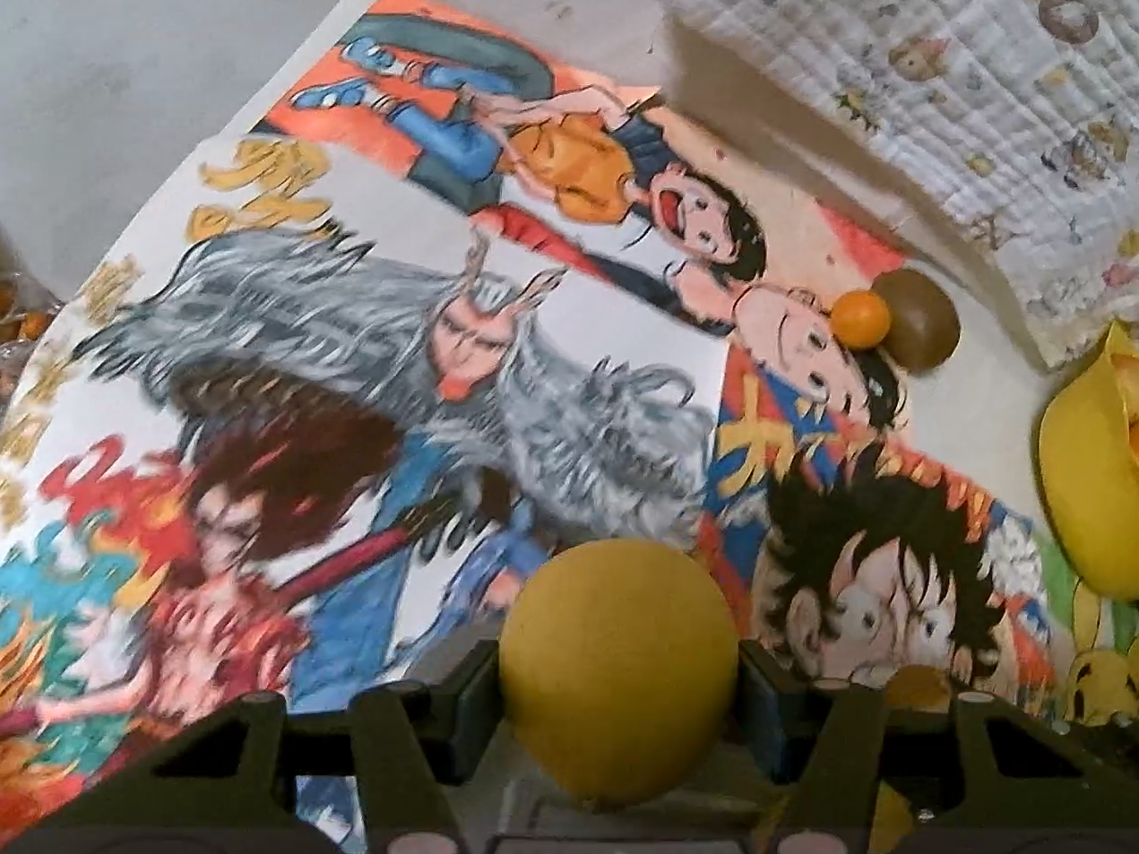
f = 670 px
Would a hand coming straight in from the left edge of the frame pass the cartoon posters at pixel 451,377's horizontal position before reaching the brown kiwi-like fruit at pixel 921,321's?
1) no
2) yes
2

If the image is rotated 180 degrees, which side of the orange fruit at pixel 860,319 does the cartoon posters at pixel 451,377 end up on: right or left?
1) left
2) right
2

Compared with the spot now at the image centre, does the brown kiwi-like fruit at pixel 921,321 slip out of the picture earlier or later when the camera turns left?
1) earlier
2) later
1

Would `dist(the brown kiwi-like fruit at pixel 921,321) < dist(the cartoon posters at pixel 451,377)` evaluate to true, with dist measured from the camera?
1) yes
2) no
2

If the arms must not cross, with one working from the image's left and the other from its right, which object goes to the left arm, the orange fruit at pixel 860,319 or the large yellow round fruit at pixel 618,664?
1) the large yellow round fruit
2) the orange fruit
1

Starting at the camera, which would the arm touch after the shorter straight move, the large yellow round fruit at pixel 618,664 or the orange fruit at pixel 860,319?
1) the large yellow round fruit
2) the orange fruit
1

